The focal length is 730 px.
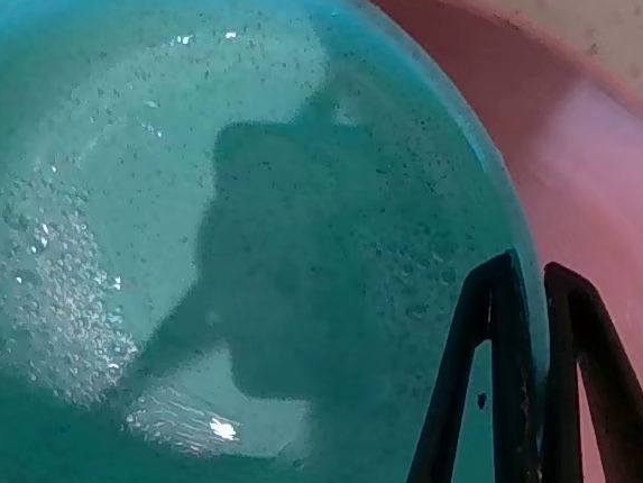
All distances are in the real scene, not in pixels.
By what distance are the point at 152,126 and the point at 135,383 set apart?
58 millimetres

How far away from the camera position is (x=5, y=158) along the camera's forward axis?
0.158 meters

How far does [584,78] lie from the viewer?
0.127 m

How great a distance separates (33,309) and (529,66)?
0.114 metres

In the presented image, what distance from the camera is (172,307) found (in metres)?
0.167

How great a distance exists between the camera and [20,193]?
0.531ft

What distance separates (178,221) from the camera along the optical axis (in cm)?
16.3

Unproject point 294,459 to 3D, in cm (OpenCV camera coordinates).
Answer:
(-0.6, 5.1, 16.8)

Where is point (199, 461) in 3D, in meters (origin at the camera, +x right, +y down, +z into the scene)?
(-0.027, 0.051, 0.171)

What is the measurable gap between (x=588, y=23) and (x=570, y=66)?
26 millimetres

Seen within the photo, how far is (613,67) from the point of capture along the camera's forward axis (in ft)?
0.480

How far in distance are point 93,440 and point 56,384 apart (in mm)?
15

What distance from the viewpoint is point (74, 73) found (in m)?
0.151

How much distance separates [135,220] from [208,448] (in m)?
0.054

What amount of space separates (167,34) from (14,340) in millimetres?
73

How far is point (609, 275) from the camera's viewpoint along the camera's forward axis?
138mm

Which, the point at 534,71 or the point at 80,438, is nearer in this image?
the point at 534,71

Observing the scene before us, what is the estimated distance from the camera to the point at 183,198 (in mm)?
162

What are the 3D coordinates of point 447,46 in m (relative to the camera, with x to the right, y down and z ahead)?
(0.024, -0.036, 0.136)
